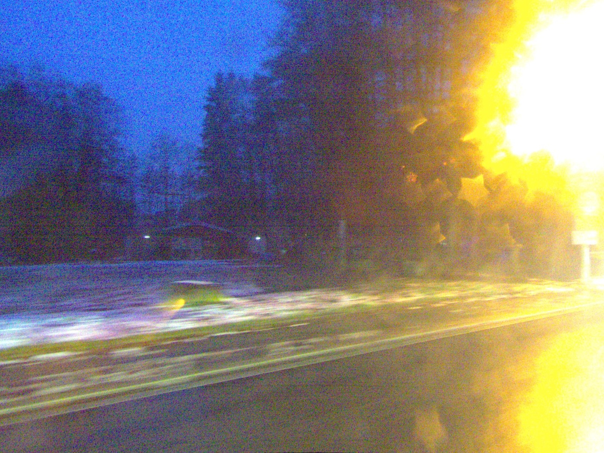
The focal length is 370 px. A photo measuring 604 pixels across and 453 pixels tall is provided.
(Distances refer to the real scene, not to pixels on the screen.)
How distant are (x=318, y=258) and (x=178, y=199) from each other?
3593 cm

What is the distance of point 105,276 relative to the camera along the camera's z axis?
49.4 ft

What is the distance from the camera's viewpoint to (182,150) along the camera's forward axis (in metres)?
48.7

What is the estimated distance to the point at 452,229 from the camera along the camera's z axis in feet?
48.9

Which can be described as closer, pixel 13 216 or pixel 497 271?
pixel 497 271

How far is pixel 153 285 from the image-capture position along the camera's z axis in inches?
459

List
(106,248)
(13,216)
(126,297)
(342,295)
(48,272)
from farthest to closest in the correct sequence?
(13,216) > (106,248) > (48,272) > (126,297) > (342,295)

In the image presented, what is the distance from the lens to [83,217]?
42.0 meters

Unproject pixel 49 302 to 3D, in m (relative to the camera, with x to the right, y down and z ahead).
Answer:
(-6.01, 1.73, 9.07)

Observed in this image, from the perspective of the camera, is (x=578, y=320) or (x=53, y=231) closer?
(x=578, y=320)

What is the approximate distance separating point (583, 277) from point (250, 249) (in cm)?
3338

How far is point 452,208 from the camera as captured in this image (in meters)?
14.7

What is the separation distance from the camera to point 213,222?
3983cm

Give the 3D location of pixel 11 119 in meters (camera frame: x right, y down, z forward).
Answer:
(-22.21, -7.84, 29.37)

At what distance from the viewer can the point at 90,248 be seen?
94.3 ft

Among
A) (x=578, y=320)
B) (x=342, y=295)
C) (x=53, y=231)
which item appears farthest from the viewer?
(x=53, y=231)

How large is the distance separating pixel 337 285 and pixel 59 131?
116 feet

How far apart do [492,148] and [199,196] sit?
3410 cm

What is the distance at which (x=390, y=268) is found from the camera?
55.6 feet

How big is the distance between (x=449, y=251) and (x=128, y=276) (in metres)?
12.6

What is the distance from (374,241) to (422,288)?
20968 millimetres

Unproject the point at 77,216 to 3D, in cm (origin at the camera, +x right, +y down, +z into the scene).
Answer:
(-2341, -97, 3964)

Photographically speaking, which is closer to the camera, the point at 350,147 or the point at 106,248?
the point at 350,147
